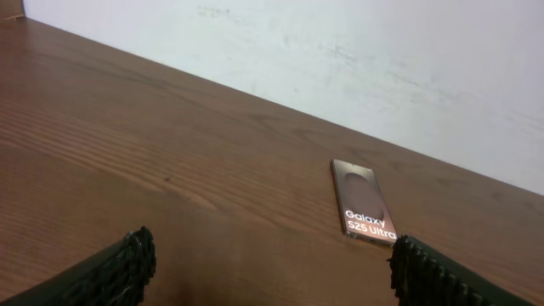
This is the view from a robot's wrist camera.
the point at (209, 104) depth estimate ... 20.2 inches
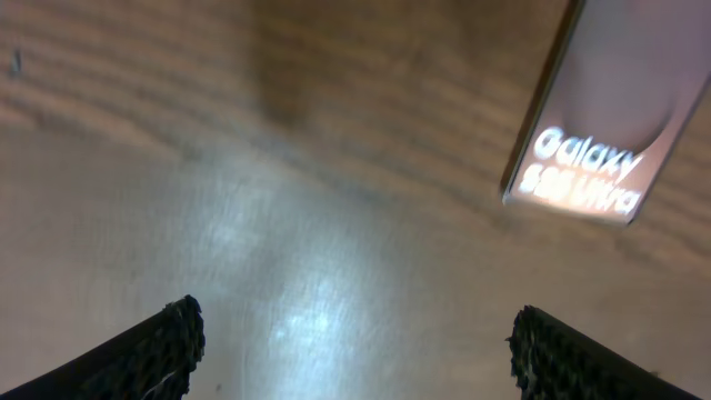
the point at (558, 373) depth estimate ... 3.2 inches
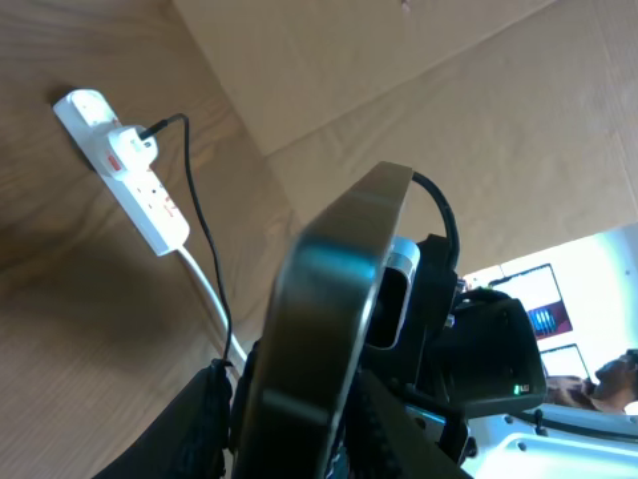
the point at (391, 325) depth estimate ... 6.6 inches
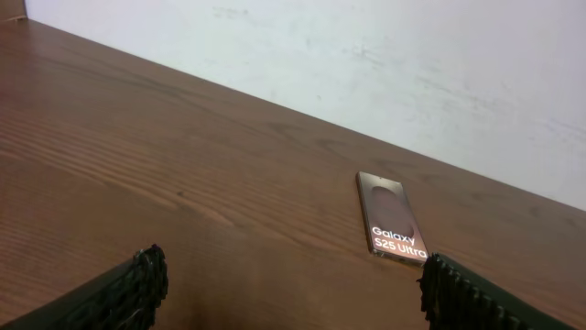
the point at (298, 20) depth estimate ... 20.6 inches
